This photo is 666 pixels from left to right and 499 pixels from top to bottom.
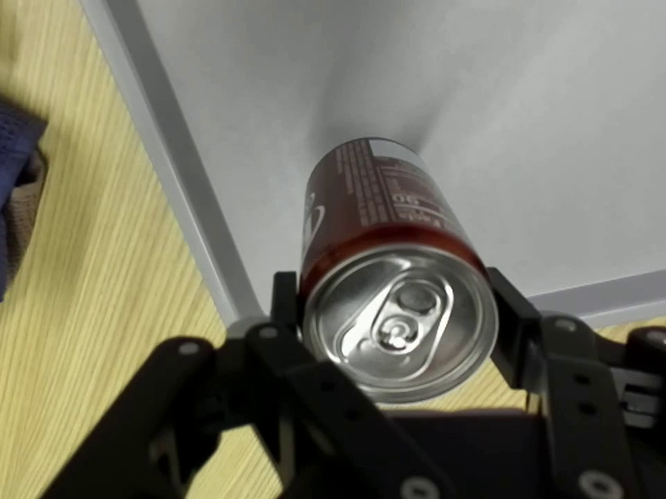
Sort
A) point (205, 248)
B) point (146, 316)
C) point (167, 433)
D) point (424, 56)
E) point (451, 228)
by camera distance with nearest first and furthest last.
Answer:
point (167, 433) → point (451, 228) → point (424, 56) → point (205, 248) → point (146, 316)

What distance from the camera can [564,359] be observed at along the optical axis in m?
0.11

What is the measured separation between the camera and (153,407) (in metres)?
0.10

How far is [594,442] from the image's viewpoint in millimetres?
83

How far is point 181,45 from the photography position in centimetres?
24.0

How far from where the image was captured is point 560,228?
0.28 m

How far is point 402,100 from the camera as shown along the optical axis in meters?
0.25

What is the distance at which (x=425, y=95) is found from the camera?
0.25m

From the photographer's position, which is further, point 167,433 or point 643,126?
point 643,126

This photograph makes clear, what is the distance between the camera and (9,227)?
0.869 ft

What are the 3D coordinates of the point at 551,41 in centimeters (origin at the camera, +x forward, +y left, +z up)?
(24.1, -9.9, 9.5)

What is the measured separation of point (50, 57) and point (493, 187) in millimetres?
236

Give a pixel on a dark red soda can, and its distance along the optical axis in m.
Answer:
(386, 202), 0.153 m

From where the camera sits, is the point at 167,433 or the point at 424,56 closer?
the point at 167,433

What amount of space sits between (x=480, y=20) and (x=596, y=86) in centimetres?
6.4

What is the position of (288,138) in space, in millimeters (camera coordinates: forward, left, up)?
(262, 24, 57)

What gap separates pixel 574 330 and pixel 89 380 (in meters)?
0.32

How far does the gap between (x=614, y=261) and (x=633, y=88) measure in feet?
0.30
